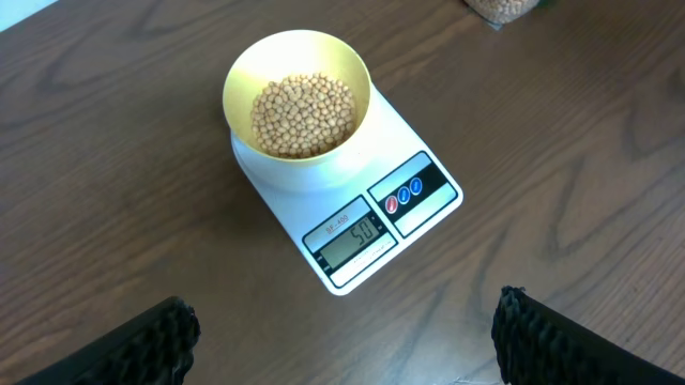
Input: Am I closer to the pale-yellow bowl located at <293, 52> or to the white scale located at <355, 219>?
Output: The white scale.
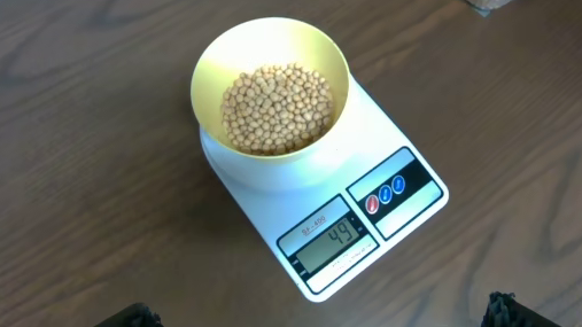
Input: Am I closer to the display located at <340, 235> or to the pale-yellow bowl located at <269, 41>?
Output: The display.
